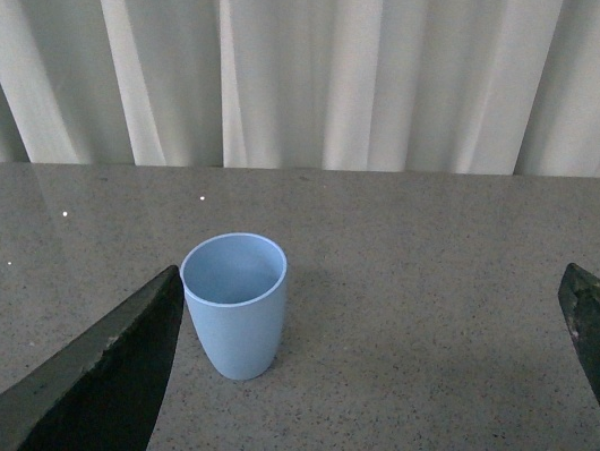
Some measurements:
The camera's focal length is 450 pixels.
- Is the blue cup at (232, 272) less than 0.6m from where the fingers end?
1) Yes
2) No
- 1) Yes
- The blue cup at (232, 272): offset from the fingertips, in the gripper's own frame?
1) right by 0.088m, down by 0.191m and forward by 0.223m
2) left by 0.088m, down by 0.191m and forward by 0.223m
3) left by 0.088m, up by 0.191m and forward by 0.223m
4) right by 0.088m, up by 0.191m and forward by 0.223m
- 2) left by 0.088m, down by 0.191m and forward by 0.223m
